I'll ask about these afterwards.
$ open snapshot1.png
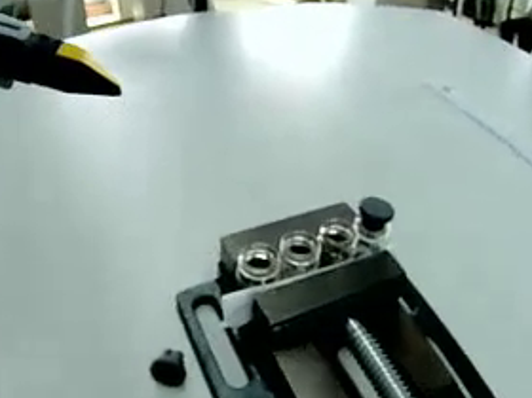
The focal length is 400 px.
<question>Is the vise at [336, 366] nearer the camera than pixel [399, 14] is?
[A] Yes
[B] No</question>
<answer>A</answer>
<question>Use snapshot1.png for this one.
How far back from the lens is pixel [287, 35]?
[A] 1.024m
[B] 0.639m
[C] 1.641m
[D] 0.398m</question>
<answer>B</answer>
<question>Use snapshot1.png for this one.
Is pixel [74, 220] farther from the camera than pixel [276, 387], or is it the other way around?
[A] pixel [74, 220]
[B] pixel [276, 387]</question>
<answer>A</answer>
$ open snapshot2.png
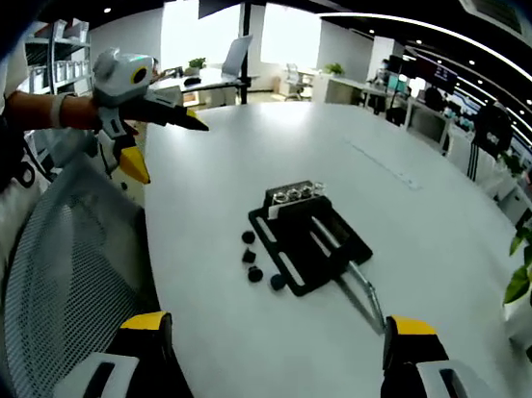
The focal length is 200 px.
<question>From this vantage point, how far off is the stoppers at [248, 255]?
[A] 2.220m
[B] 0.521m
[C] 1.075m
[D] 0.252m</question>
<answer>D</answer>
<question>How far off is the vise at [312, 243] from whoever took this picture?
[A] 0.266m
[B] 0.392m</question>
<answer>A</answer>
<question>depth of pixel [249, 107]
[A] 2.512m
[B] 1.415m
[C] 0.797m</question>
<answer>C</answer>
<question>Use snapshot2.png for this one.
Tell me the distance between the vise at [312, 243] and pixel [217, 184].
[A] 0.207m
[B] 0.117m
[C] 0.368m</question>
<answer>A</answer>
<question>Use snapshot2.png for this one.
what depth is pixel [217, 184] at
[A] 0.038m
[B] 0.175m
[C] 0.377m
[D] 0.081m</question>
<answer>C</answer>
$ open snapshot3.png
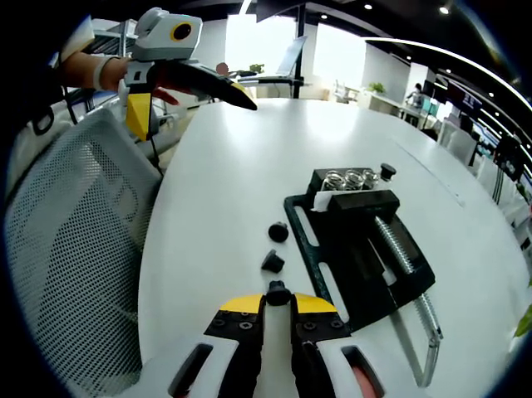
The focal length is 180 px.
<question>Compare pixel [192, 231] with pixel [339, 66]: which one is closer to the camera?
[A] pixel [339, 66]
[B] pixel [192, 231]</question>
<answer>B</answer>
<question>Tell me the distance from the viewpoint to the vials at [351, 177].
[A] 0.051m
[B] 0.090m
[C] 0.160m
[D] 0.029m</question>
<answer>C</answer>
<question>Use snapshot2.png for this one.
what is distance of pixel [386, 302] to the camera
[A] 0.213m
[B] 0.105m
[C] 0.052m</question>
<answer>A</answer>
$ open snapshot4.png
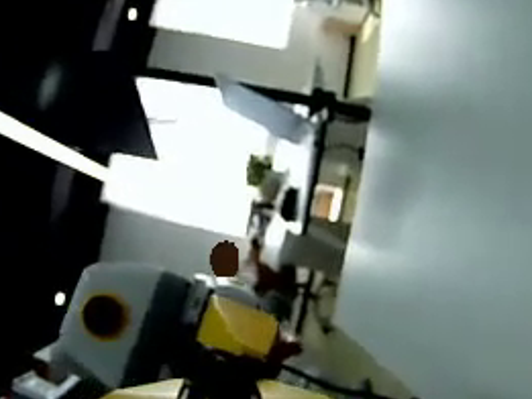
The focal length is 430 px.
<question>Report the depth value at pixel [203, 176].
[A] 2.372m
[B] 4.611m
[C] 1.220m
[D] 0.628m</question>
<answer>B</answer>
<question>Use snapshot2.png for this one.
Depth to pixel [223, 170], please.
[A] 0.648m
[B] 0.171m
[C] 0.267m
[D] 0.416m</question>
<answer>D</answer>
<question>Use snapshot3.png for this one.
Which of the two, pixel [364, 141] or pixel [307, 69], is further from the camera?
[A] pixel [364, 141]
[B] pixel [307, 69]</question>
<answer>B</answer>
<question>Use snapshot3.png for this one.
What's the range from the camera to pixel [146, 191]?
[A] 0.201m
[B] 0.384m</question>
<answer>A</answer>
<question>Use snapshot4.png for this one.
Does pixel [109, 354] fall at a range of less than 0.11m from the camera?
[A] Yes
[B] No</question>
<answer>B</answer>
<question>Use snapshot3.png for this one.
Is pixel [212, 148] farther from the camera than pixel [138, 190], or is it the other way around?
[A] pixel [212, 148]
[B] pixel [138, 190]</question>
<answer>A</answer>
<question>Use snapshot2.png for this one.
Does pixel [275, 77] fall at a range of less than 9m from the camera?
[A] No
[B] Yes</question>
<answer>B</answer>
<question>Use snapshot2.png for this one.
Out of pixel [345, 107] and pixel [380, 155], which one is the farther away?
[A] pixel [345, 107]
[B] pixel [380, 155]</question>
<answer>A</answer>
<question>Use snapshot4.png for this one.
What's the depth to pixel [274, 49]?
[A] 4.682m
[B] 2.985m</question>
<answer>A</answer>
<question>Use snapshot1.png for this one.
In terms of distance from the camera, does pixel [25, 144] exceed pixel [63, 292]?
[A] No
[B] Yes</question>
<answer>B</answer>
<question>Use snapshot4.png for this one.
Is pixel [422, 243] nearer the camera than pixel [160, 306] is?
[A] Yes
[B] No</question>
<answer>B</answer>
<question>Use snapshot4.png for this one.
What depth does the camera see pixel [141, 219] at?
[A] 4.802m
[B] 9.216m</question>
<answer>A</answer>
